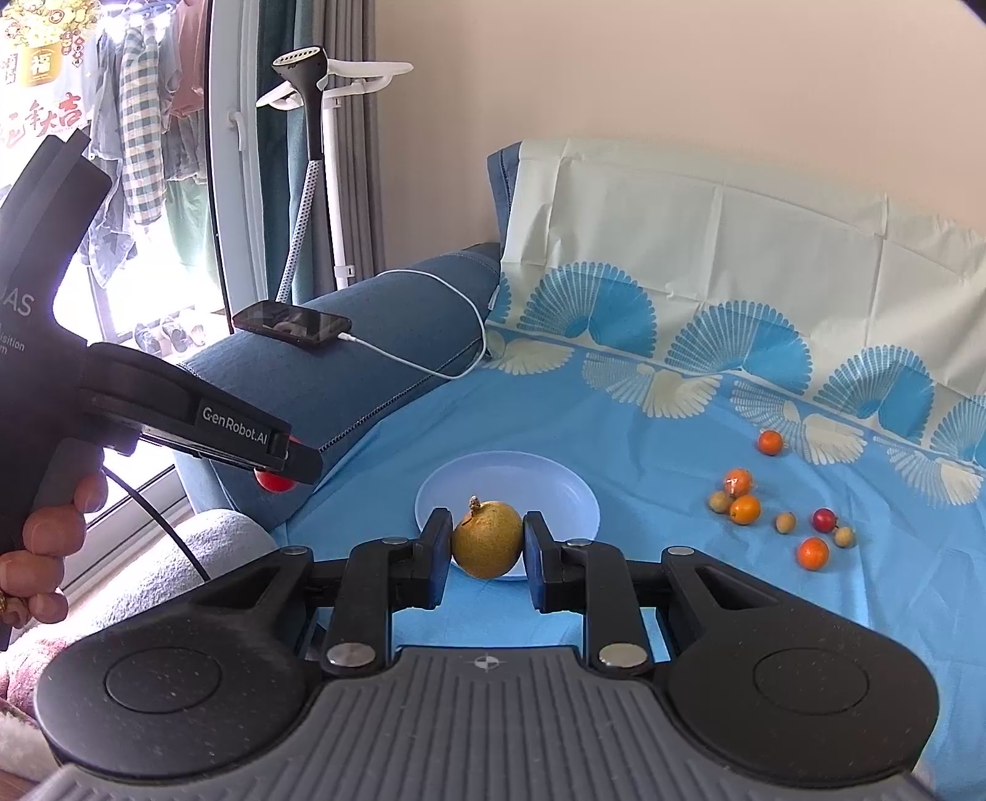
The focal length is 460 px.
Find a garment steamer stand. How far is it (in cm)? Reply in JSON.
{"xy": [371, 76], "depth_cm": 72.8}
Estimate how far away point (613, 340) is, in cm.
83.6
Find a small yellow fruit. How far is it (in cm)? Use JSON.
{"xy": [786, 521], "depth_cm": 46.2}
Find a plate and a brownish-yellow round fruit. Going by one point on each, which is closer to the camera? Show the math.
Plate: pixel (529, 482), depth ≈ 54.8 cm
Brownish-yellow round fruit: pixel (487, 540), depth ≈ 12.0 cm
Compare the depths: 12.0 < 54.8
Closer to the camera: brownish-yellow round fruit
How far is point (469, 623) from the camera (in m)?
0.39
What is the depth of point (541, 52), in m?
0.79
